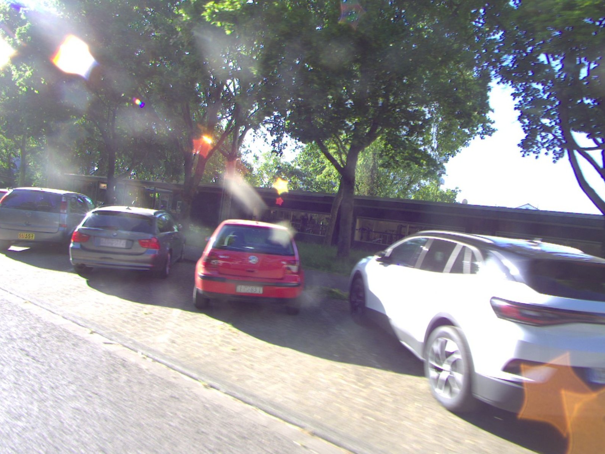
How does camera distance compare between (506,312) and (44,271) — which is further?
(44,271)

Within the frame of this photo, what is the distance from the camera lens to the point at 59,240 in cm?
975

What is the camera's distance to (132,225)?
26.4 feet

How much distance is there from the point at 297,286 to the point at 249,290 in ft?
2.40

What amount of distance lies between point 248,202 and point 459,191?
44080 mm

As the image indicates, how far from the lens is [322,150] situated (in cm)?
1008

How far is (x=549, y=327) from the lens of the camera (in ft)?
8.77

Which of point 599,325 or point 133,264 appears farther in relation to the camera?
point 133,264

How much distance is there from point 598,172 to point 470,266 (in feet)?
27.4

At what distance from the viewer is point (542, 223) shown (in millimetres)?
19720

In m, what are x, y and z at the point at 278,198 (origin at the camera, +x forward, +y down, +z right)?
(28.81, -2.12, -1.80)

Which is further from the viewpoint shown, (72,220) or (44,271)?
(72,220)

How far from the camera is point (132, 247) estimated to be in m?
7.35

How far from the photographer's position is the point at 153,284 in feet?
25.2

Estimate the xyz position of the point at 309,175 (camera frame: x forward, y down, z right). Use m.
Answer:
(60.45, -7.99, 1.15)

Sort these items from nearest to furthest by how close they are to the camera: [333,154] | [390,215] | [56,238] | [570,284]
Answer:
[570,284], [56,238], [333,154], [390,215]

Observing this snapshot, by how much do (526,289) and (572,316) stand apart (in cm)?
36

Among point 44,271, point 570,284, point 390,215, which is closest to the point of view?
point 570,284

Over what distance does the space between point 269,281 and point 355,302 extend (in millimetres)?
1548

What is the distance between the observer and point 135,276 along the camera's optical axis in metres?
8.25

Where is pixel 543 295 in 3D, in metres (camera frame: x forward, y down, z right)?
(2.73, 0.51, 1.85)

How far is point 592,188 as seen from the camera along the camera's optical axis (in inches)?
389

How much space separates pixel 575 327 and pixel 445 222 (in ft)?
73.6
